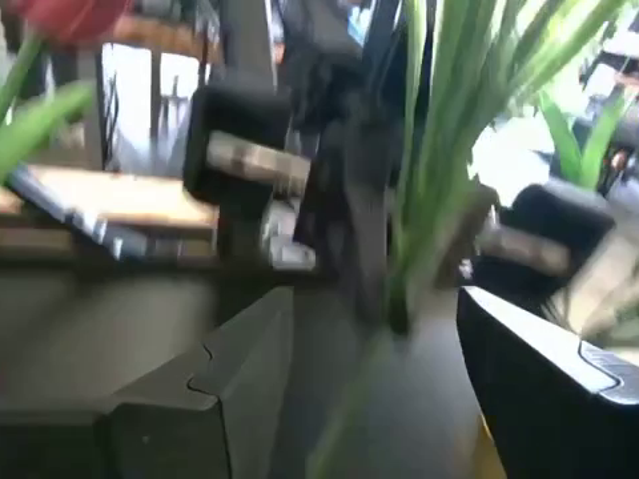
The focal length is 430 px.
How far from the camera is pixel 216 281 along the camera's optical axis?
48.0 cm

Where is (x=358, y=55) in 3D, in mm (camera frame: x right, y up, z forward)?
(23, 105, 244)

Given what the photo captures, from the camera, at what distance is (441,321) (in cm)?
49.7

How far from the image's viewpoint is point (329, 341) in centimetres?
44.2

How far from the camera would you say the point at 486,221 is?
18.5 centimetres

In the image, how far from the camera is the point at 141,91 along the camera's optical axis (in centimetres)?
180.1

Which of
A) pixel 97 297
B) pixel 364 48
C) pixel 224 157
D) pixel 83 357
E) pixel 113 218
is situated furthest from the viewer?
pixel 113 218

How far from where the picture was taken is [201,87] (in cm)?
17.4

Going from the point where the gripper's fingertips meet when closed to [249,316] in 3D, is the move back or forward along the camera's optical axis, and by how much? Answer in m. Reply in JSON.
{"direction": "back", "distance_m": 0.021}

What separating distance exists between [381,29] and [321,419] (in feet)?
0.988

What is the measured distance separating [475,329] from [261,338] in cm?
4.7

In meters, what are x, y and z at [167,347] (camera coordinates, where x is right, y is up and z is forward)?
(-0.137, -0.098, 0.398)

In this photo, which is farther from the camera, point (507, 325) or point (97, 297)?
point (97, 297)

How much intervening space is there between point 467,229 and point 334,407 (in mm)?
258

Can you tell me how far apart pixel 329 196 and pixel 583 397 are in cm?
12.5

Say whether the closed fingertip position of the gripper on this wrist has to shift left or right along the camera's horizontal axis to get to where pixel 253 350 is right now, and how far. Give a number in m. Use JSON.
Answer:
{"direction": "left", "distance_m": 0.027}

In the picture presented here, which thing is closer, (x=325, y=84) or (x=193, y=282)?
(x=325, y=84)

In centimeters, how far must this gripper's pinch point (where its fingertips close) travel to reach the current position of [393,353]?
35.6

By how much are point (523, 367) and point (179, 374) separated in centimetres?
5.7

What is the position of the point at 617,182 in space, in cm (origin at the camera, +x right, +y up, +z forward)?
(219.7, 41.8, 304.2)

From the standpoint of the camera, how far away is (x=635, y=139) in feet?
9.376

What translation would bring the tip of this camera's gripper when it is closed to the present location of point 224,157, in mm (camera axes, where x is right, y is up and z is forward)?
(-57, 53, 79)

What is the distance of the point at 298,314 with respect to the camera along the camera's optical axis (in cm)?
46.5

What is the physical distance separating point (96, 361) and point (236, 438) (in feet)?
1.198

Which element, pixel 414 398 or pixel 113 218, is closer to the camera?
pixel 414 398

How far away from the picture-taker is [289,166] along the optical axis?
190 mm

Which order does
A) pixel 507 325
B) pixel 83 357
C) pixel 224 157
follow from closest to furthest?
pixel 507 325, pixel 224 157, pixel 83 357
